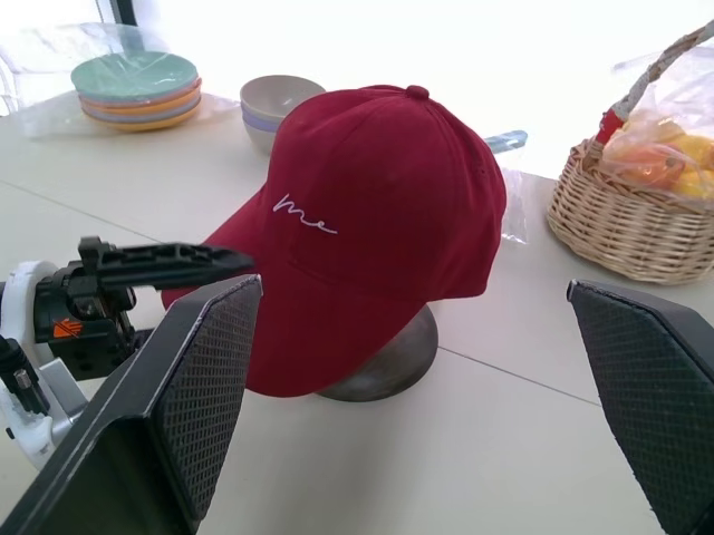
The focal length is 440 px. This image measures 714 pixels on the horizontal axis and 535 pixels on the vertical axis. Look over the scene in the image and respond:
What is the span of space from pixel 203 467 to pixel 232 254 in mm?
172

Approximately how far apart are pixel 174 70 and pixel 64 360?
639 millimetres

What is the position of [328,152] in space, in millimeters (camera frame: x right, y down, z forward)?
(-13, -63, 244)

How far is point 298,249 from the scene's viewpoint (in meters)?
0.253

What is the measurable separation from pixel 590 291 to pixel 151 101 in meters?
0.697

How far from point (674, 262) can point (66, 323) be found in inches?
20.94

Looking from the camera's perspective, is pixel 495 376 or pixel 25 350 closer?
pixel 25 350

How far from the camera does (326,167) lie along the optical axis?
0.797 feet

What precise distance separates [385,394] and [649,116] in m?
0.377

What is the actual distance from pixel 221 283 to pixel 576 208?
482 mm

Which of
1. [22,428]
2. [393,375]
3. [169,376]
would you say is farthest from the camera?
[393,375]

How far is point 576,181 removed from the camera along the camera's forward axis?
48.0 cm

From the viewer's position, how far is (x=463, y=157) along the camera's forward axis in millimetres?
268

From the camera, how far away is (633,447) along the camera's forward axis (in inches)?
3.07

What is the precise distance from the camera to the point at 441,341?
409 mm

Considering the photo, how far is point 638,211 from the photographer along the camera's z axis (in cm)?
43.5

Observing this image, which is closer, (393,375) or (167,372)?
(167,372)

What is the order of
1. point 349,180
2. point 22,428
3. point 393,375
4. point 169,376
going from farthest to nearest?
point 393,375 > point 349,180 > point 22,428 > point 169,376

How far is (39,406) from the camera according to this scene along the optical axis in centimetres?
16.4

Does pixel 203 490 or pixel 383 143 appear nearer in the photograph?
pixel 203 490

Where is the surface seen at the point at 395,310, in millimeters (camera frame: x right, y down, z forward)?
(26, 26, 260)

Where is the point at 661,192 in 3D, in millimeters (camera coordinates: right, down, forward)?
(301, -72, 425)

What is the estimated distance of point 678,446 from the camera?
6.6 centimetres
